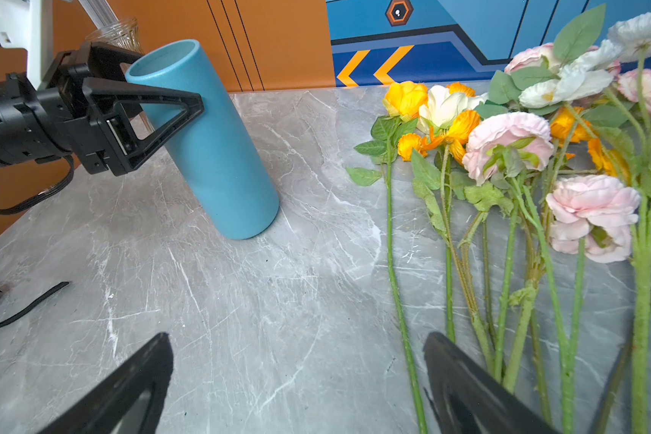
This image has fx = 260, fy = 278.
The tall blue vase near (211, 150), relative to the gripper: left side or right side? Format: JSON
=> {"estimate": "left"}
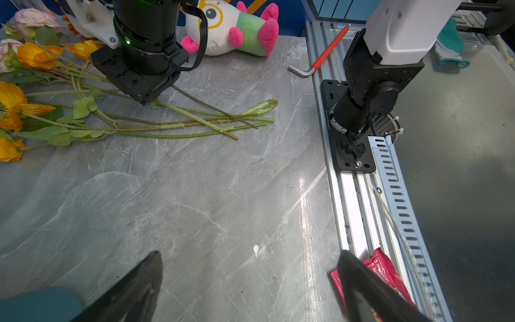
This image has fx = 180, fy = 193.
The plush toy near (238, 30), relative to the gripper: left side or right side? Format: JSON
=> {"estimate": "left"}
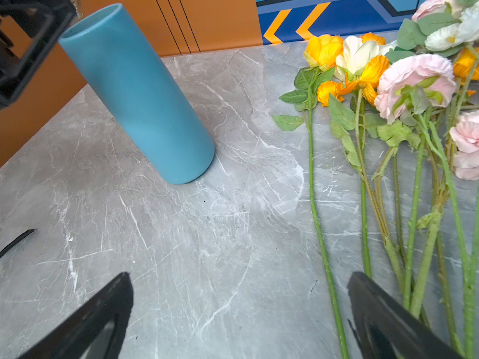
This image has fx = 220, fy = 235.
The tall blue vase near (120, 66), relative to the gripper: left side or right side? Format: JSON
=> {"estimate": "left"}
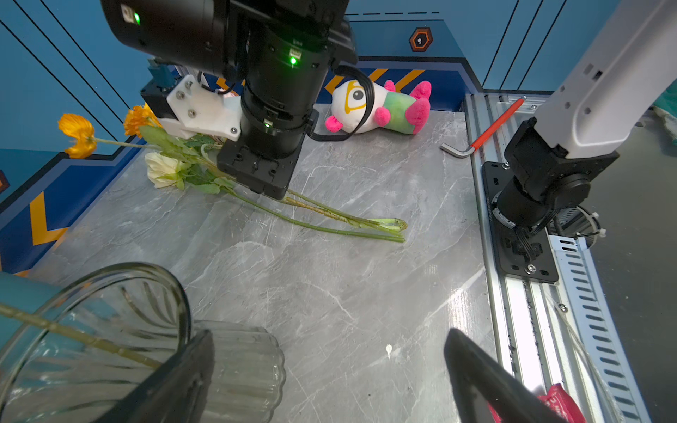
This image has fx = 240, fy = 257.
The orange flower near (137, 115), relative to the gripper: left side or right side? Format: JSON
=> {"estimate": "left"}
